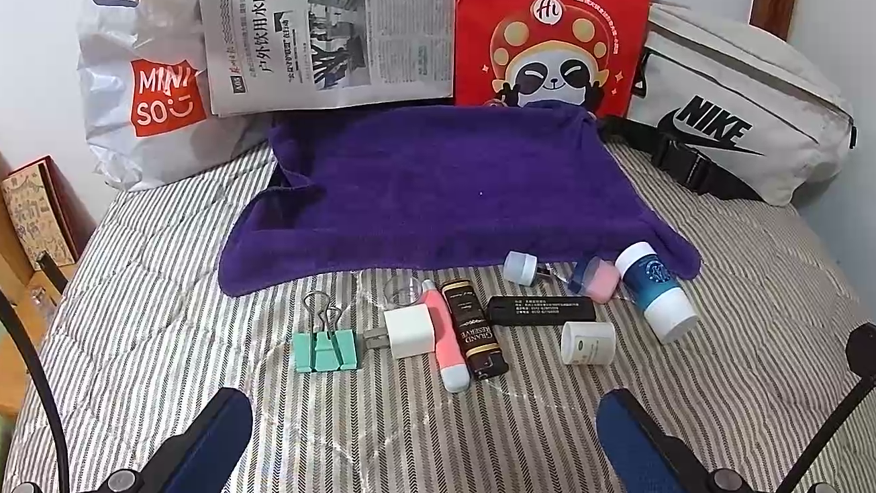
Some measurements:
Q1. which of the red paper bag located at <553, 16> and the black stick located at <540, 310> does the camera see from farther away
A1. red paper bag

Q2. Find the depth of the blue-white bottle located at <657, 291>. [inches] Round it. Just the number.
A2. 10

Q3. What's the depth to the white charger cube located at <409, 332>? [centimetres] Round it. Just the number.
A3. 26

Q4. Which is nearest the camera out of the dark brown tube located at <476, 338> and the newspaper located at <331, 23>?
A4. dark brown tube

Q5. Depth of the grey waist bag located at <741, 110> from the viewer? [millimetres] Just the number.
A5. 350

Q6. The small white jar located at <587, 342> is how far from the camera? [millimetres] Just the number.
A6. 244

